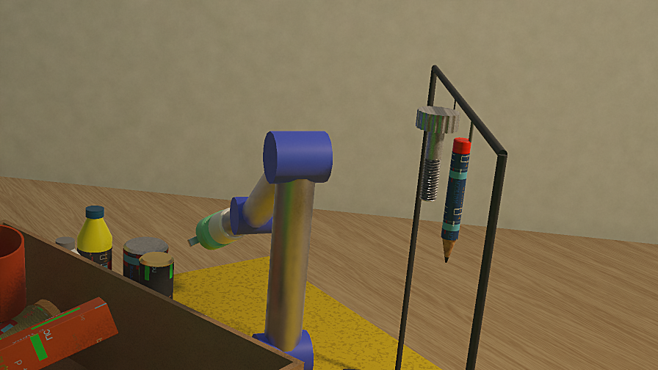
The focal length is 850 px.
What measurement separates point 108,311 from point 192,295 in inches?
19.07

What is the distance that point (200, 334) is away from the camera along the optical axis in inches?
41.69

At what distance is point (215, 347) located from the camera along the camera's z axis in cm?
104.6

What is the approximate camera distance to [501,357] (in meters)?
2.803

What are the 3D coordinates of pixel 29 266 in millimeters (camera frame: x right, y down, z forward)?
(-450, 122, 1275)

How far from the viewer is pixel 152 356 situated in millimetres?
1129

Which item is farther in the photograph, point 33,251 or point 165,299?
point 33,251

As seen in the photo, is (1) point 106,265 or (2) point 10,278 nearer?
(2) point 10,278

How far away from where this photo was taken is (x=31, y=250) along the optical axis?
4.147 ft

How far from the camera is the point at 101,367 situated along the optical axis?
47.54 inches

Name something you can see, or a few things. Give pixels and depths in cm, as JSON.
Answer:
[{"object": "marker", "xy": [454, 194], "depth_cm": 87.0}, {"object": "bolt", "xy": [436, 131], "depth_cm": 93.1}]

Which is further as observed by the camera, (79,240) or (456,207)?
(79,240)

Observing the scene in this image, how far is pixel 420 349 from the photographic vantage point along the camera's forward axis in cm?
281.4

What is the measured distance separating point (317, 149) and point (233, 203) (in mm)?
421

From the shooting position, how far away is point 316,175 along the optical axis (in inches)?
38.61

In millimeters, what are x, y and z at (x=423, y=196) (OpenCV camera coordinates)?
(108, 13, 972)

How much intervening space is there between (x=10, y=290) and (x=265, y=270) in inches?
23.60

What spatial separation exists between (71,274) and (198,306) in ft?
0.979
